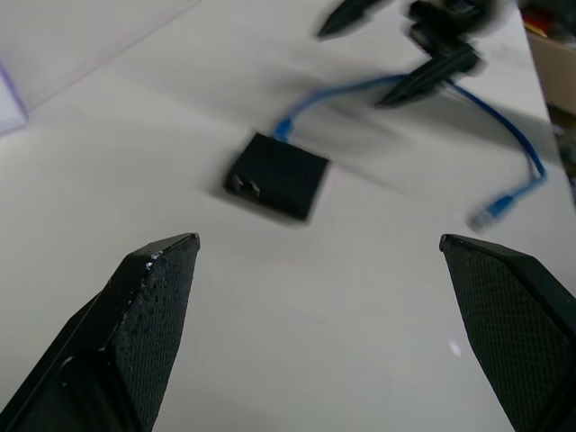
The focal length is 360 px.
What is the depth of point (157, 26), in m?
0.309
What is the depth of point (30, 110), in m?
0.216
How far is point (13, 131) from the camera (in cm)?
20.3
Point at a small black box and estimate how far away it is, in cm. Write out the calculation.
Pixel: (274, 175)
Endpoints: (237, 159), (316, 190)
Size in the image = √((316 − 237)² + (190 − 159)²) = 85 px
Real size ≈ 5.0 cm
Depth = focal length × real size ÷ size in the image = 360 × 5.0 ÷ 85 = 21.2 cm
